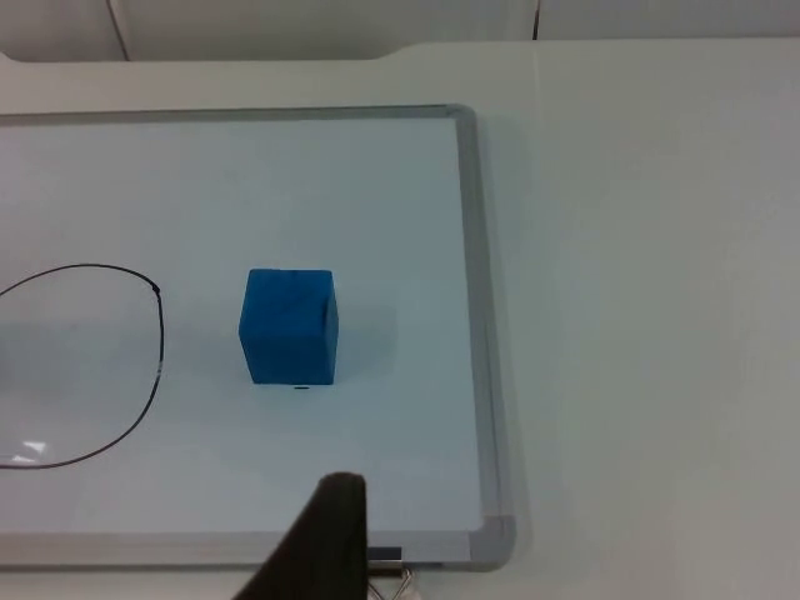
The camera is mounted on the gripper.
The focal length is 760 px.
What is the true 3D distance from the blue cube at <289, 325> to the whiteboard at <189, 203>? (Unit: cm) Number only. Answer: 19.6
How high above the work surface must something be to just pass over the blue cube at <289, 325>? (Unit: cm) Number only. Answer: 5.6
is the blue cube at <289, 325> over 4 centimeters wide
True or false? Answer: True.
